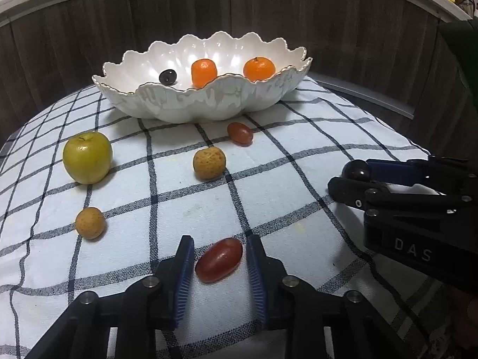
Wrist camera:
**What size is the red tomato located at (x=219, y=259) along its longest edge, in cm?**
3.1

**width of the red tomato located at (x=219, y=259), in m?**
0.018

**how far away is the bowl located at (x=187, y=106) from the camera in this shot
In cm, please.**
17.7

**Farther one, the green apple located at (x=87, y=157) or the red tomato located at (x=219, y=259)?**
green apple

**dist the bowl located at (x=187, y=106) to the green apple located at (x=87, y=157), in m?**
0.095

